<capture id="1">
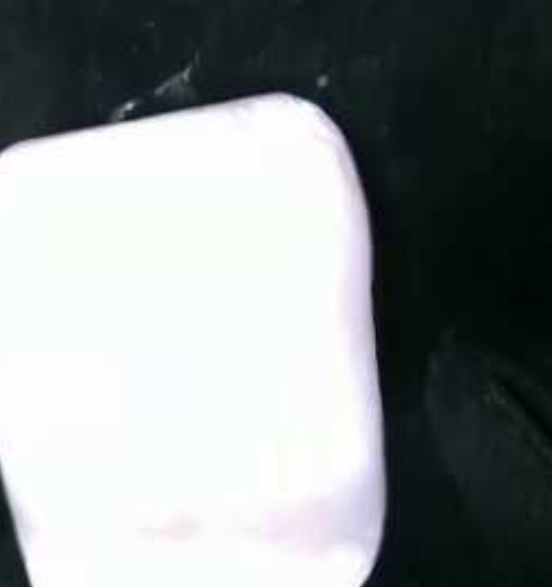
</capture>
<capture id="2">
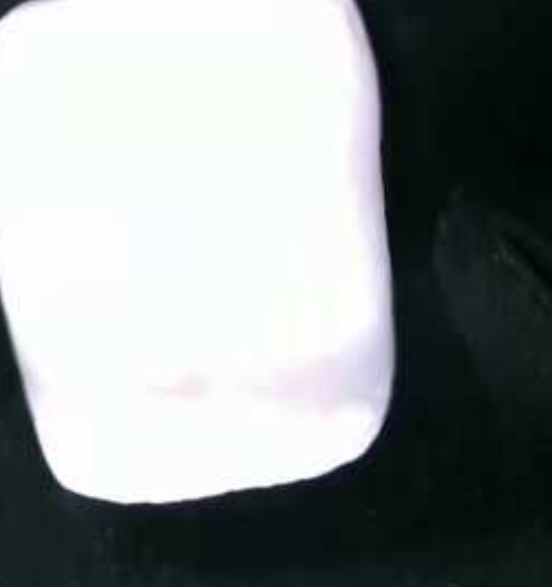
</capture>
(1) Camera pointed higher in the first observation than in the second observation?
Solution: yes
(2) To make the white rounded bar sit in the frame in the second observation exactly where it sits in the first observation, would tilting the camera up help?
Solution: yes
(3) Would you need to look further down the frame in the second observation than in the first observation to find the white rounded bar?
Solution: no
